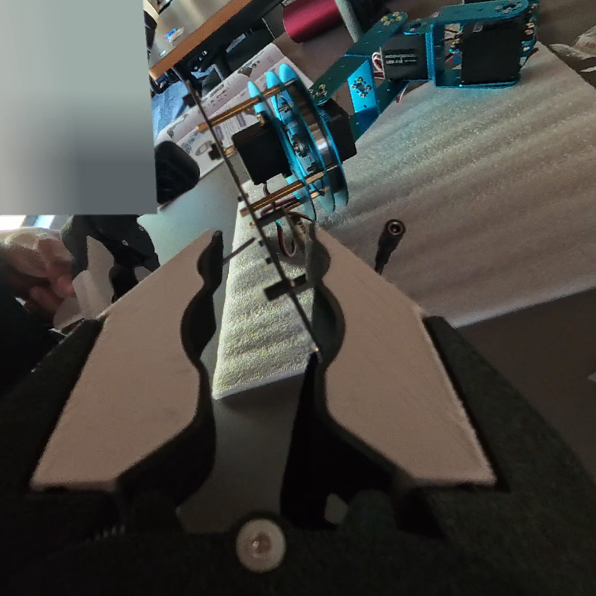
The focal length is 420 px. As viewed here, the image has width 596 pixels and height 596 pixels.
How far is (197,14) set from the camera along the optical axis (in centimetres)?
122.6

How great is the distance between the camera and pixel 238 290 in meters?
0.382

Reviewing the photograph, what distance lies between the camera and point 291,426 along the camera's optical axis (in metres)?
0.275

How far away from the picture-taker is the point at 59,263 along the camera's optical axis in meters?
0.333

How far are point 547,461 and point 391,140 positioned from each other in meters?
0.369

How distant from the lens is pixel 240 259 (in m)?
0.411

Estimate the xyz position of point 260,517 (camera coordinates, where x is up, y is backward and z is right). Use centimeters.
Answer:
(-12.3, -24.9, -2.3)

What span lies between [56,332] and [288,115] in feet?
0.904

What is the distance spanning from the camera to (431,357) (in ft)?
0.285

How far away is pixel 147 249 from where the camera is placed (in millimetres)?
379

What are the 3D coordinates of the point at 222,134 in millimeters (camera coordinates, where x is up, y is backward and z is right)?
(263, -648, -122)

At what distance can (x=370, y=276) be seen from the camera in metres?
0.109

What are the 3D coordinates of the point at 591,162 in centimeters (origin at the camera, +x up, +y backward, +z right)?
(8.5, -27.0, 17.8)

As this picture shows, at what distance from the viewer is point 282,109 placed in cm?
30.3
